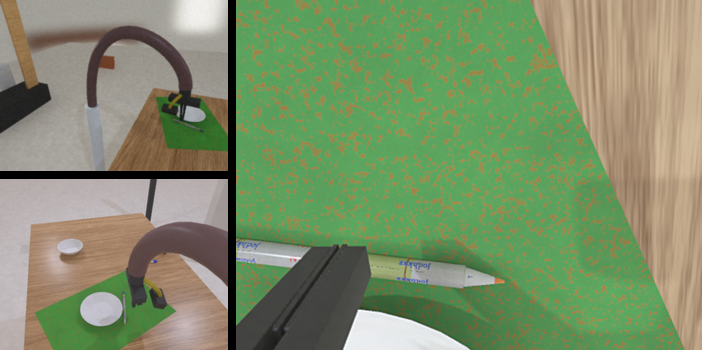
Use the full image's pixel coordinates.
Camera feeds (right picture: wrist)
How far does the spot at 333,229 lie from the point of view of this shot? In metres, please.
0.133m
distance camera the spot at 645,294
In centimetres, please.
13.4cm
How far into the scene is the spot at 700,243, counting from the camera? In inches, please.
4.9in
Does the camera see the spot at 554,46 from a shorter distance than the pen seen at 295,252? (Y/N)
Y
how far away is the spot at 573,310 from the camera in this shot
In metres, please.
0.140m
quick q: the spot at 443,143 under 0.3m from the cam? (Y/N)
Y
